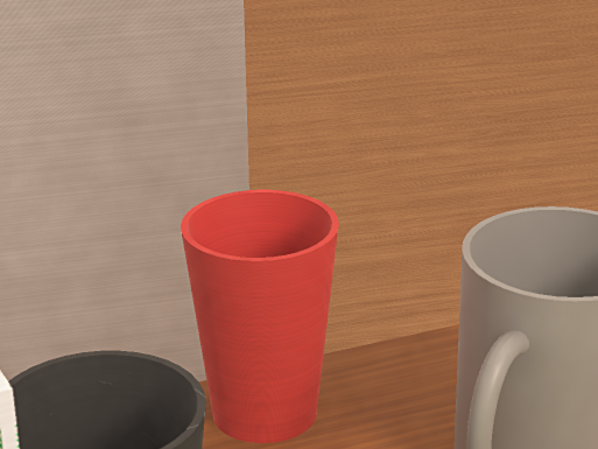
Estimate how far from the lens the cup at (261,307) is.
Answer: 68.1 centimetres.
How far into the scene is the mug at (555,367), counting from the camera?
Answer: 62.1 centimetres.
What's the depth to the spot at (153,107)?
Answer: 184.2 centimetres.
Distance of the spot at (154,384) from the lens?
Answer: 59.8 centimetres.
Where along the depth axis is the spot at (549,272), counting from the camera?
Answer: 69.1 centimetres.
The spot at (392,279) — depth?
Answer: 236.9 centimetres.
how far away is the spot at (504,317) from the camera in this shot
Answer: 62.2 centimetres.
Which of the spot at (95,227) and the spot at (342,266) is the camera farther from?
Answer: The spot at (342,266).
